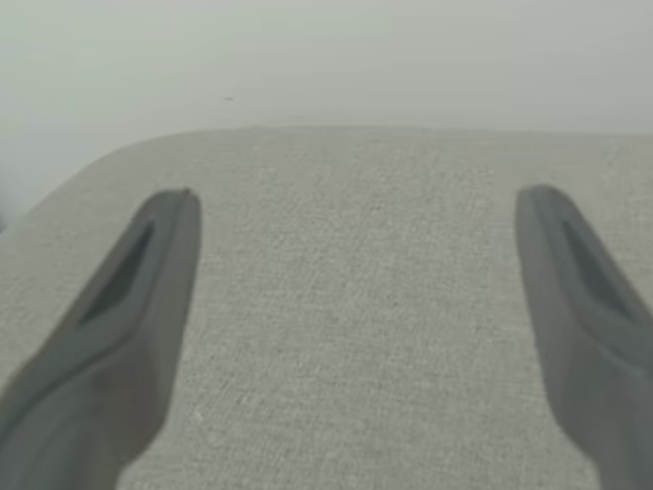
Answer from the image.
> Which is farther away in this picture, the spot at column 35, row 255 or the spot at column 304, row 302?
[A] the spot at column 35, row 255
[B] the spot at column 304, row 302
A
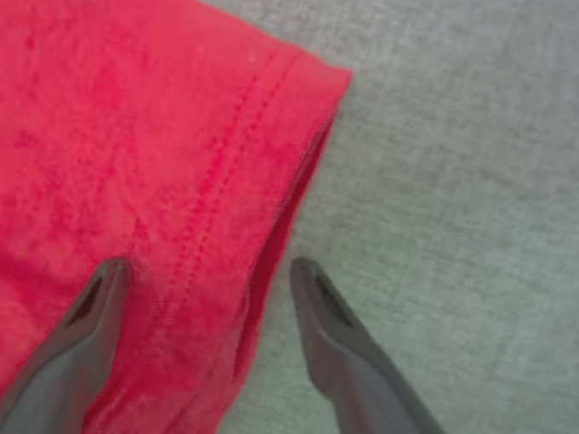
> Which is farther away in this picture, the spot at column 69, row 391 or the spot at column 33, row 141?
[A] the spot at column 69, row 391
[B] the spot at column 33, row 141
B
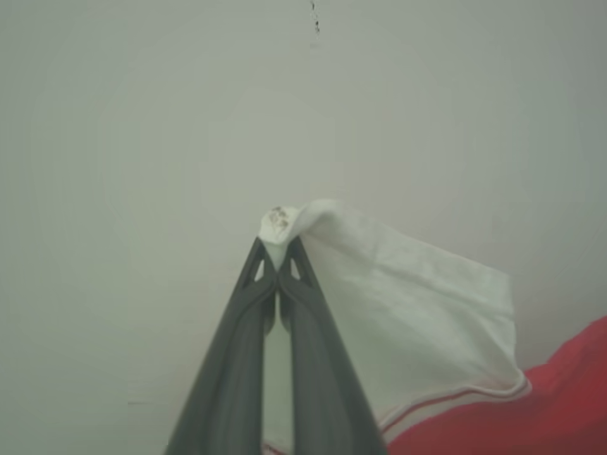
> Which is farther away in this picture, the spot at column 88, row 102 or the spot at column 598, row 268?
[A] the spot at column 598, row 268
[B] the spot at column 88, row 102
A
